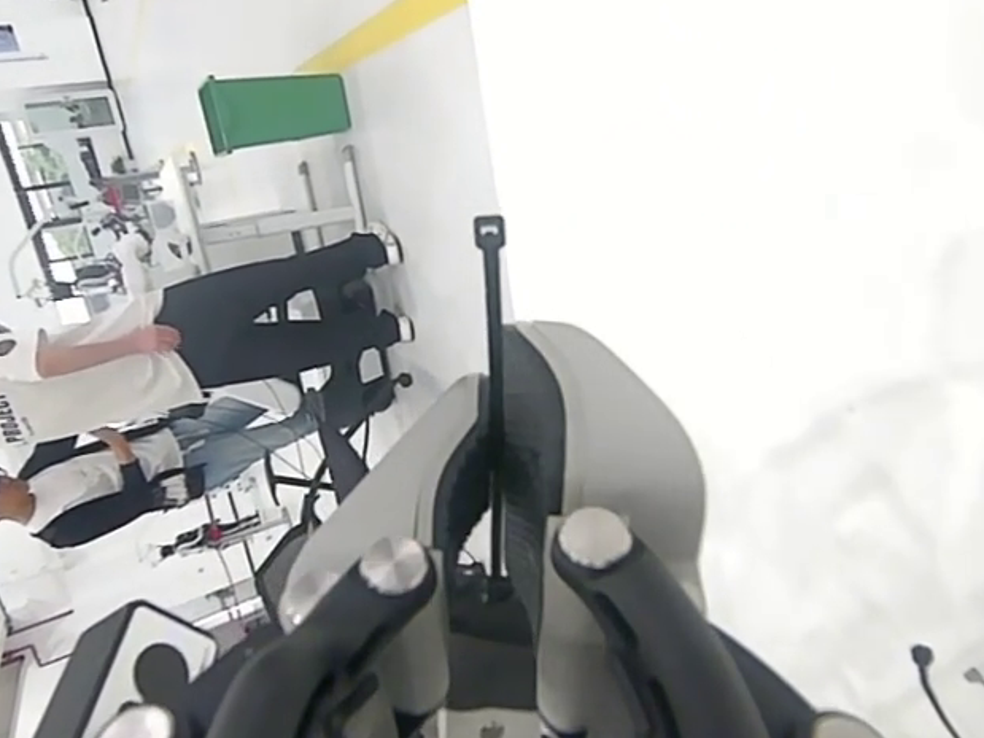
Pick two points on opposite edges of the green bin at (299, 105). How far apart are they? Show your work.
Actual size ≈ 48.0 cm
Edges: (204, 118), (343, 93)
Size in pixels = √((343 − 204)² + (118 − 93)²) = 141 px
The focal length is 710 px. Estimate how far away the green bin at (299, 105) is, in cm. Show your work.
Distance from the camera = focal length × actual size ÷ size in pixels = 710 × 48.0 ÷ 141 = 241.7 cm
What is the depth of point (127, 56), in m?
5.593
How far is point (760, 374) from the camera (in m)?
0.274
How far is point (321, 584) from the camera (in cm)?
8.8
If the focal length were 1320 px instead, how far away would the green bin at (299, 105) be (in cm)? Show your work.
Distance from the camera = focal length × actual size ÷ size in pixels = 1320 × 48.0 ÷ 141 = 449.4 cm
